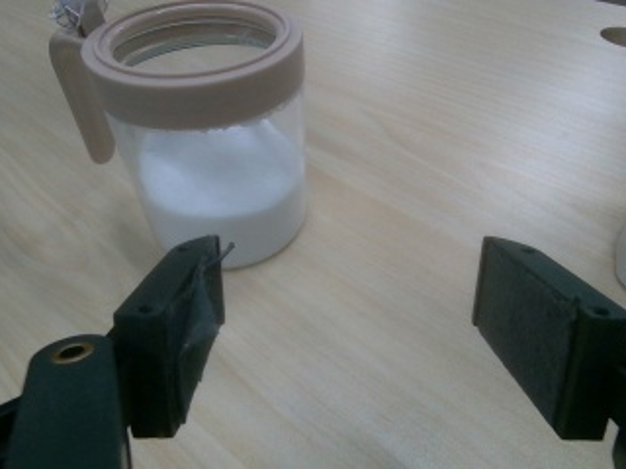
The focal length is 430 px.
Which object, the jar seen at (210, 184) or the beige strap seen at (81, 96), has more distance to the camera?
the beige strap
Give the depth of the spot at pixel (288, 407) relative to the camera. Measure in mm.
around 154 millimeters
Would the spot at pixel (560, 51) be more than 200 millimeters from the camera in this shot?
yes
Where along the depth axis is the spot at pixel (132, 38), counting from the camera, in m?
around 0.164 meters
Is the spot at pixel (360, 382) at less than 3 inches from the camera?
no
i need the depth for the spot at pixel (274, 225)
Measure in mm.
around 190 millimeters
